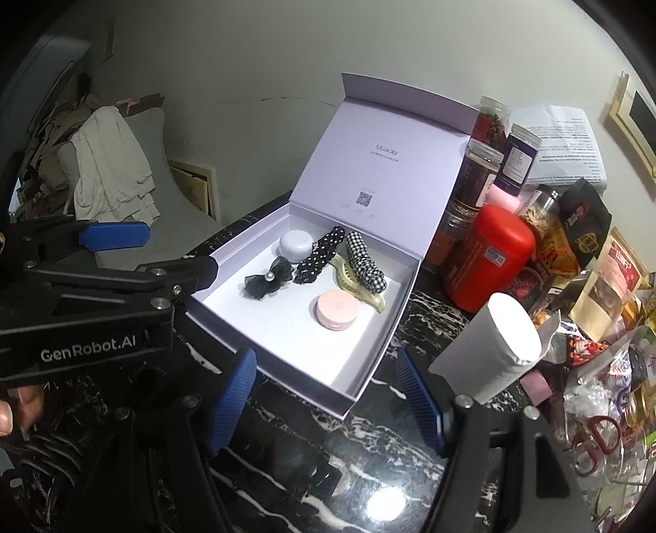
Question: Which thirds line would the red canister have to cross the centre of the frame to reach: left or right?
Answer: Left.

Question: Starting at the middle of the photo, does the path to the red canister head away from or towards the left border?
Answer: Away from.

